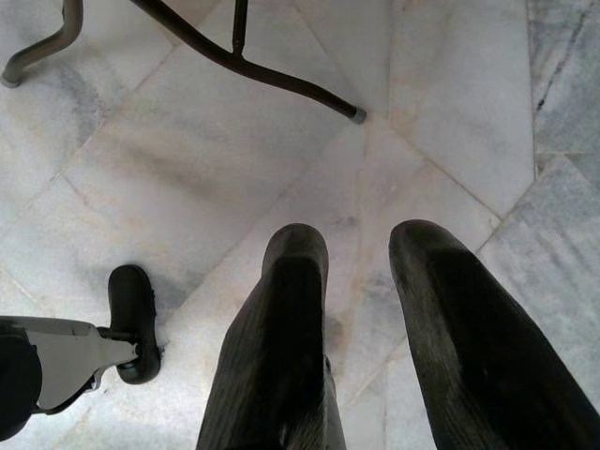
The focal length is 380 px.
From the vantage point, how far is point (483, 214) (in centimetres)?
65.3

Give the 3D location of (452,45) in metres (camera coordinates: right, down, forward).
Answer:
(0.274, -0.316, 0.676)

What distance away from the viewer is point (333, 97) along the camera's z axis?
1.955ft

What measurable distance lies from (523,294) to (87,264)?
0.748 m

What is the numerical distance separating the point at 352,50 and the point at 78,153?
0.515 m

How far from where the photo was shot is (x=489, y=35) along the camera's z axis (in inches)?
26.72

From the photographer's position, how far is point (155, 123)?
65.7cm

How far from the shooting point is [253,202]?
0.647m

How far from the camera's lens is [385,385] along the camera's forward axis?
2.060 ft

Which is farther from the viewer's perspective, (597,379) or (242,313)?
(597,379)

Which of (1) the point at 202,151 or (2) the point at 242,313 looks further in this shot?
(1) the point at 202,151

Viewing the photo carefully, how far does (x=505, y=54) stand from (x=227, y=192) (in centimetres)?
55.7

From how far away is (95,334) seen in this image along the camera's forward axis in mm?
438

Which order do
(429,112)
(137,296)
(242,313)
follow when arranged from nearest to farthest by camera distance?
(242,313)
(137,296)
(429,112)

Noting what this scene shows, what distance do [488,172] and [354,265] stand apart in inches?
11.30

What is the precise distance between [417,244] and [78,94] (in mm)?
750

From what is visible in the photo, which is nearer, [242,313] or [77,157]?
[242,313]

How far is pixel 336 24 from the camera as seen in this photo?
0.675m

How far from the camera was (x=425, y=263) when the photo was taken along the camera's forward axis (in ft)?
0.249

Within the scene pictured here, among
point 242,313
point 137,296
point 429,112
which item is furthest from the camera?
point 429,112

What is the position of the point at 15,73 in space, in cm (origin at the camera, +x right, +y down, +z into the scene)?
(-46.9, -24.2, 61.9)

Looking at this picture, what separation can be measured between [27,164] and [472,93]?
79.4cm

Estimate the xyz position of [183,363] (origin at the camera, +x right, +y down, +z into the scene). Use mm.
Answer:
(-195, 237, 626)
